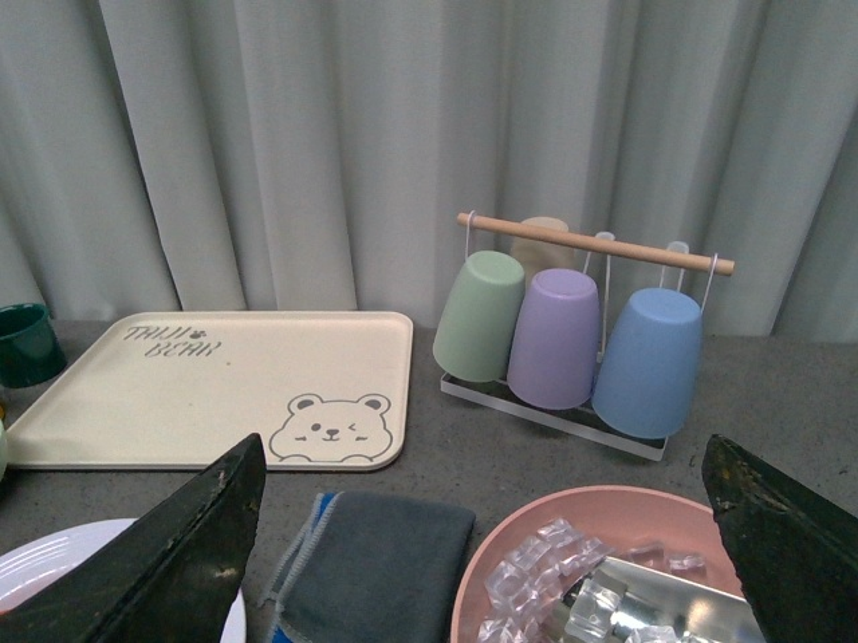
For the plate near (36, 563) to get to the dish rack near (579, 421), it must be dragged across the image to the right.
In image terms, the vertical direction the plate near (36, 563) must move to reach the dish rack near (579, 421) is up.
